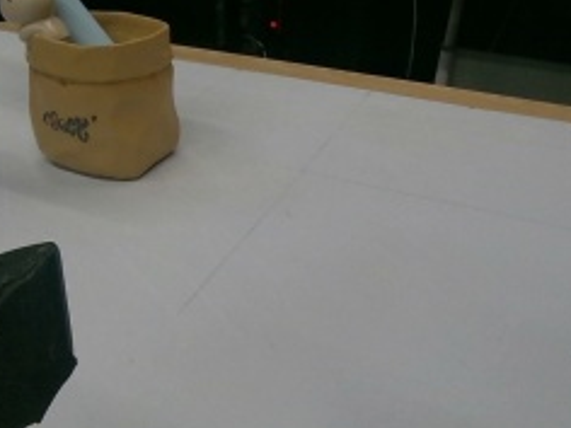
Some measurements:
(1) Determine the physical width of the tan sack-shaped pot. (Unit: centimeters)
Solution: 7.7
